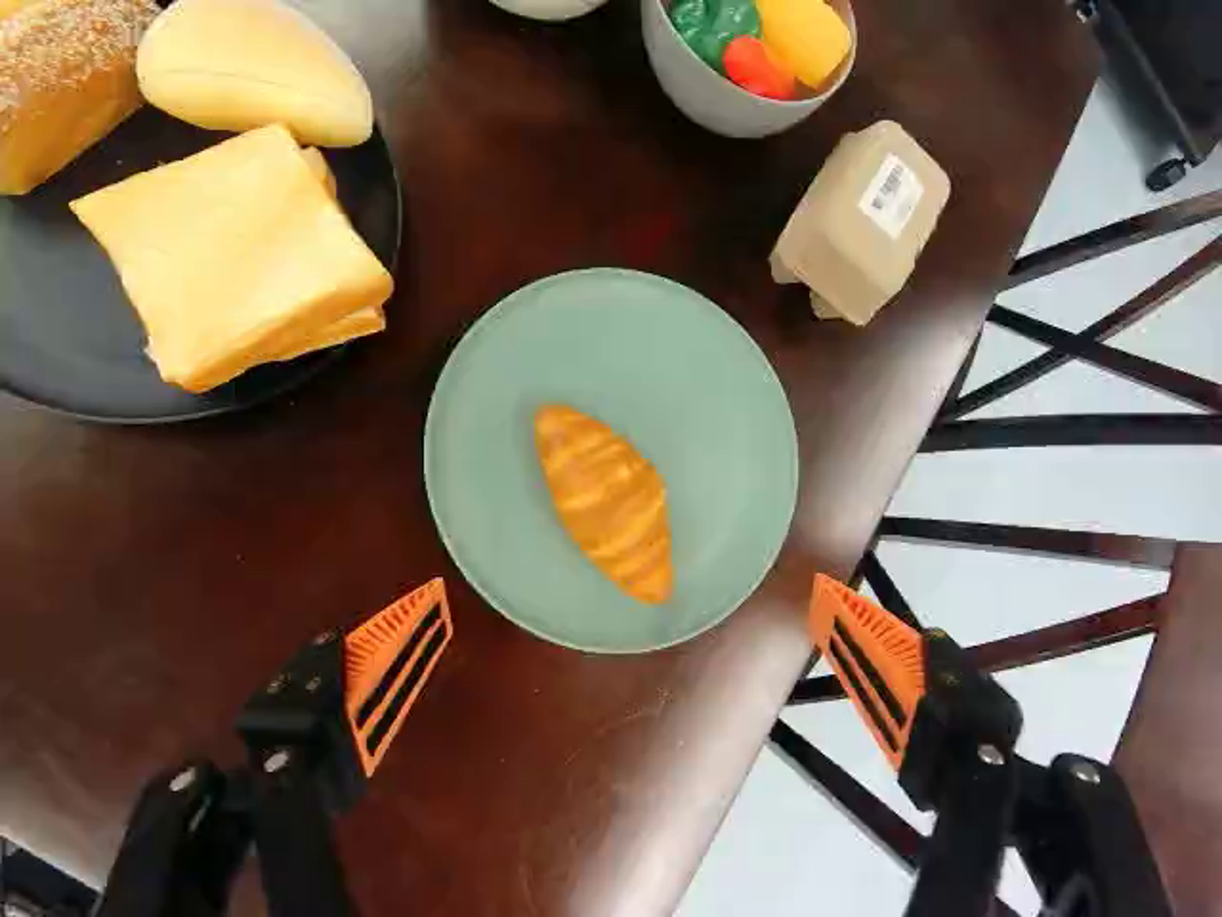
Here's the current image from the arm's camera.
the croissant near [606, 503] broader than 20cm No
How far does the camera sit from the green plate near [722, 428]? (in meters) 0.332m
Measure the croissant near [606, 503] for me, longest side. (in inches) 4.7in
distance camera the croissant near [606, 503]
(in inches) 10.6in
